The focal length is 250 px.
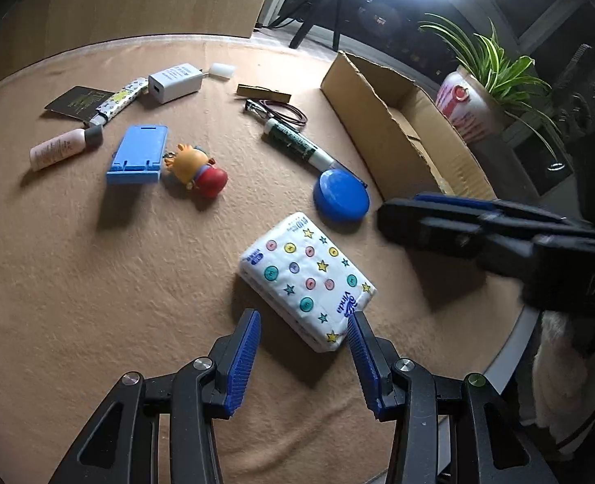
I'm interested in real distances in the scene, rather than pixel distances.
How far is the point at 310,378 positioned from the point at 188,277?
0.10 metres

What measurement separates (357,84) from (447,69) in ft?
2.49

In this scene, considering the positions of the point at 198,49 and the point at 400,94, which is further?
the point at 400,94

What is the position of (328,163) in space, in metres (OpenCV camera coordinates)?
(0.027, -0.068, 0.212)

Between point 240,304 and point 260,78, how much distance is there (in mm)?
267

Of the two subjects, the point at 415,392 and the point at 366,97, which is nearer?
the point at 415,392

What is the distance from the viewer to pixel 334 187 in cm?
20.1

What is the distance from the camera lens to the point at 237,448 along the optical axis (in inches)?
4.09

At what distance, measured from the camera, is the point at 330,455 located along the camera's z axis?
0.12 metres

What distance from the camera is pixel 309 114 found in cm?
26.1

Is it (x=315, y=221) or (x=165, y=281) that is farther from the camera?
(x=315, y=221)

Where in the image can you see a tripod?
(312, 21)

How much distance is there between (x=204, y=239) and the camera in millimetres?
154

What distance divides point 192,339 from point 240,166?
0.13m

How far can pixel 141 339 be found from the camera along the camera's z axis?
0.371 feet

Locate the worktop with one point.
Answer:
[78, 277]

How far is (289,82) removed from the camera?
0.28m

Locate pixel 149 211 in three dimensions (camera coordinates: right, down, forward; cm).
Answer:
(-9.8, -2.1, 14.6)

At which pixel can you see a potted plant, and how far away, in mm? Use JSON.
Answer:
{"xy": [486, 81], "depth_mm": 303}

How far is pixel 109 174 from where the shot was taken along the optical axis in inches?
4.82
